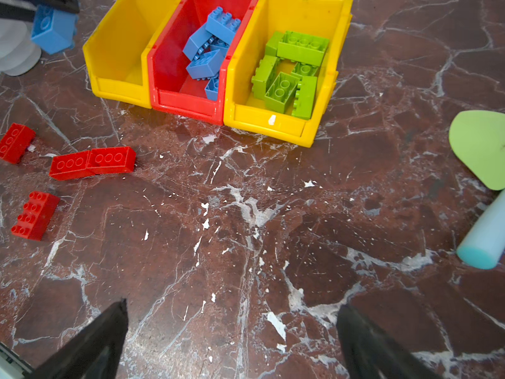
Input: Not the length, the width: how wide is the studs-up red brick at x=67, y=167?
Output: 0.038 m
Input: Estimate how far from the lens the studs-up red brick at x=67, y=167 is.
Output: 0.326 m
